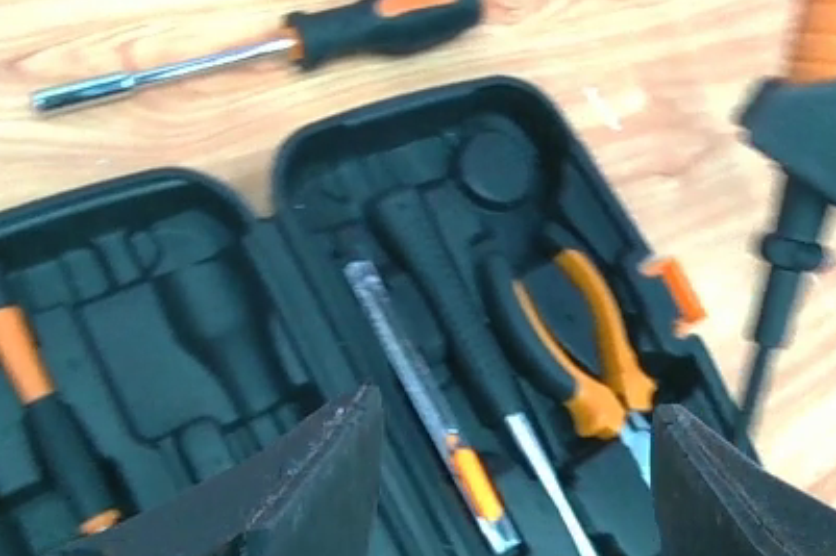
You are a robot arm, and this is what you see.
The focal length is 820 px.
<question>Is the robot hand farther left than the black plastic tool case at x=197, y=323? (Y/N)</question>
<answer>N</answer>
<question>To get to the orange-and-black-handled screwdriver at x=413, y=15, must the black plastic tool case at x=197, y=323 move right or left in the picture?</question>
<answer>right</answer>
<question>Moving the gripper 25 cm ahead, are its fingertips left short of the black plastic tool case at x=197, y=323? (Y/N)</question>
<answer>N</answer>
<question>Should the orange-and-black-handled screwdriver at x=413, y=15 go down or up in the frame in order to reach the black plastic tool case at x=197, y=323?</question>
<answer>down</answer>
